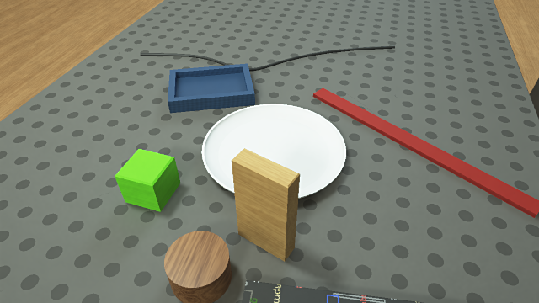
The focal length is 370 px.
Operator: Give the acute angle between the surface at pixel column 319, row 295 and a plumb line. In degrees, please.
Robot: 90
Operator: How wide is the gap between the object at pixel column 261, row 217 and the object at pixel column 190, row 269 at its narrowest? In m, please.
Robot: 0.021
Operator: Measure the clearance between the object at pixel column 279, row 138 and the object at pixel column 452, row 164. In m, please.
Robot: 0.033
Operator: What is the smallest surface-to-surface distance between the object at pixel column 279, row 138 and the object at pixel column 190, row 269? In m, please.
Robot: 0.049
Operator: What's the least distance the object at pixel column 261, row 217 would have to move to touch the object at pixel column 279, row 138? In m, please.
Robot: 0.016
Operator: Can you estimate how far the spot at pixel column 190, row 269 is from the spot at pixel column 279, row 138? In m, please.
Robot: 0.167
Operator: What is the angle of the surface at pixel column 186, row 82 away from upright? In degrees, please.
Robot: 89
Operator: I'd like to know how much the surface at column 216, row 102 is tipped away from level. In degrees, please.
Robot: 90
